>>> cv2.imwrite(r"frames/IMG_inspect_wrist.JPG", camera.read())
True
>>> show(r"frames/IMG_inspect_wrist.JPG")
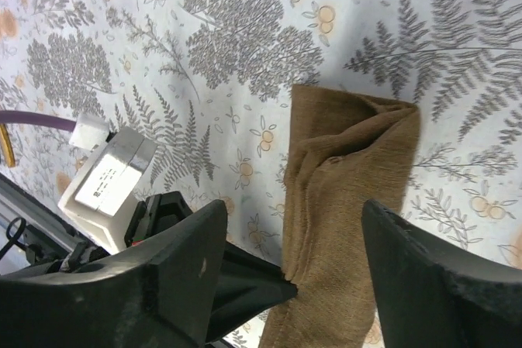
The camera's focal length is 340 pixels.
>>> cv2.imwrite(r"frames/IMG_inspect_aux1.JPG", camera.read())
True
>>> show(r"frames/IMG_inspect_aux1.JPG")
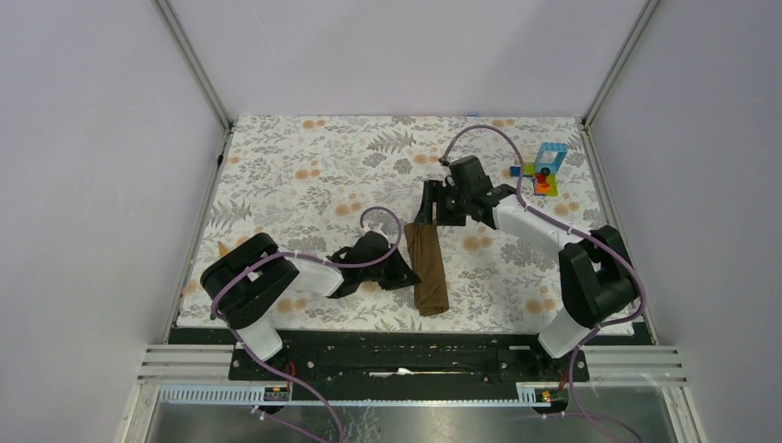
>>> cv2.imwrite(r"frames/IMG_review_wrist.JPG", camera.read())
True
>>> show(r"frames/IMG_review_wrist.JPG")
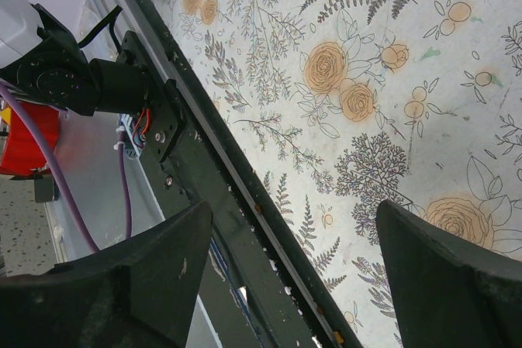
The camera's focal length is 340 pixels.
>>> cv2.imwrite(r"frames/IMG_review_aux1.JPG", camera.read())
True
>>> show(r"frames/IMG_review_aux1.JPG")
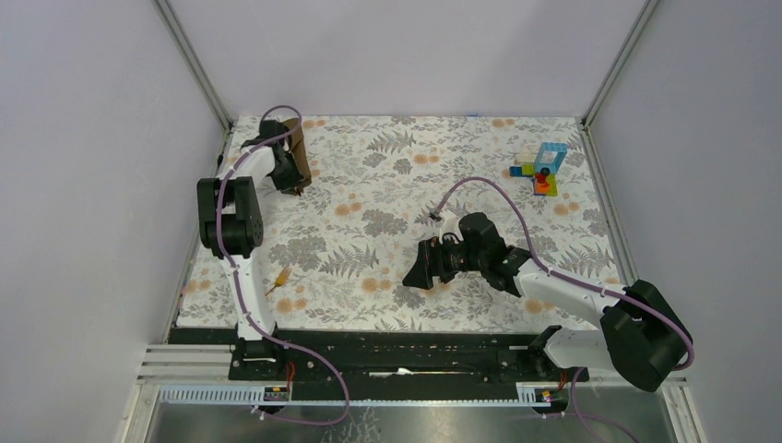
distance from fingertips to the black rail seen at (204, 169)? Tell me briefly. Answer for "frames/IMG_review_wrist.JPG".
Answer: Roughly 23.5 cm.
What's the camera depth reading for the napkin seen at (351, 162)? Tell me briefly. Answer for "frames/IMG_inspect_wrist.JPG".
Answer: Roughly 20.5 cm.
